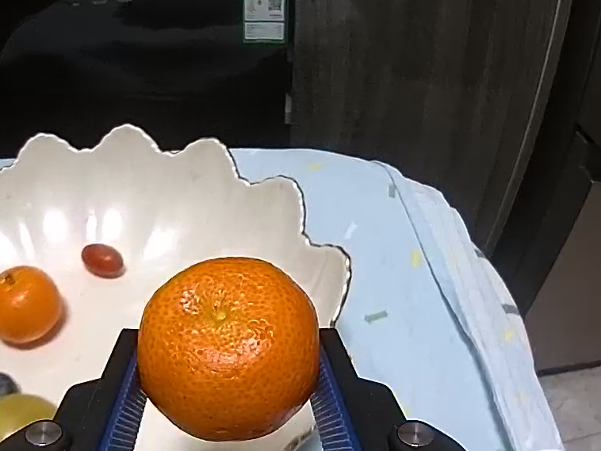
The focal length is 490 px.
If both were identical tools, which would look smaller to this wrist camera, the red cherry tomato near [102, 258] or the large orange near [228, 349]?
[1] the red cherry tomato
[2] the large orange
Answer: [1]
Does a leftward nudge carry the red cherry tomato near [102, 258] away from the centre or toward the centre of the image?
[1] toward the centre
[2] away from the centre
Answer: [2]
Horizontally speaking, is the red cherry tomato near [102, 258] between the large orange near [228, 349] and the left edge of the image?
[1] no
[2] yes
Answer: [2]
